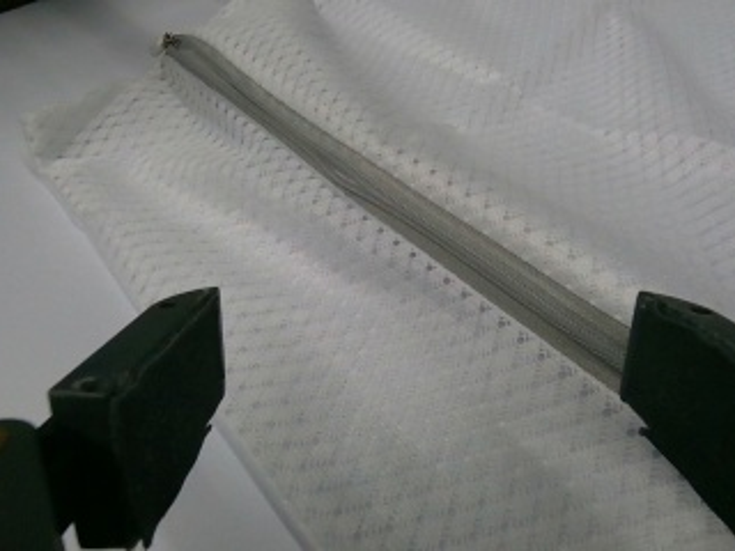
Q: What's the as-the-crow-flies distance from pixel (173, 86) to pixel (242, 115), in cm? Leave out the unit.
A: 5.6
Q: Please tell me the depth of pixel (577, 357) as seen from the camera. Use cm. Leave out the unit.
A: 13.5
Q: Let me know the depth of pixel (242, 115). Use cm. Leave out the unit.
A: 19.6
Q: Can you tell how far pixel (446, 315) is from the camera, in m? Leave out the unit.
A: 0.148
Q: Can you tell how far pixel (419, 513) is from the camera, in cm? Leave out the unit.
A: 11.6
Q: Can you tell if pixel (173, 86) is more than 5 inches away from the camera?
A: Yep.
